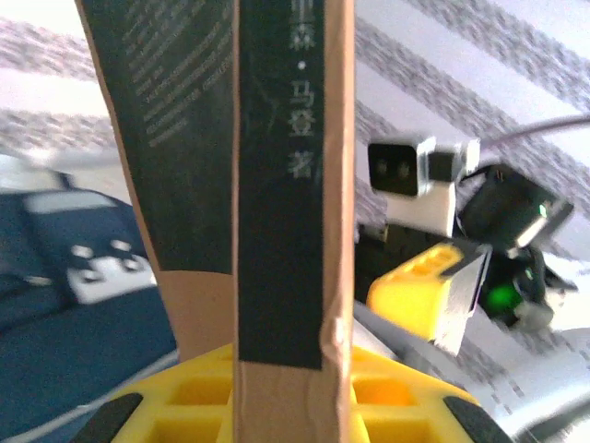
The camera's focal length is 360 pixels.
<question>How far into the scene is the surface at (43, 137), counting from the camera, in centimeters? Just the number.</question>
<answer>60.0</answer>
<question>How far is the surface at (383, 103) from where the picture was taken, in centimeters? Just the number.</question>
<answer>71.8</answer>
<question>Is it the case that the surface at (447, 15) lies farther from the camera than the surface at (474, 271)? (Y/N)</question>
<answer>Y.</answer>
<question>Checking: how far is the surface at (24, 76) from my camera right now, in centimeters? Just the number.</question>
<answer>51.5</answer>
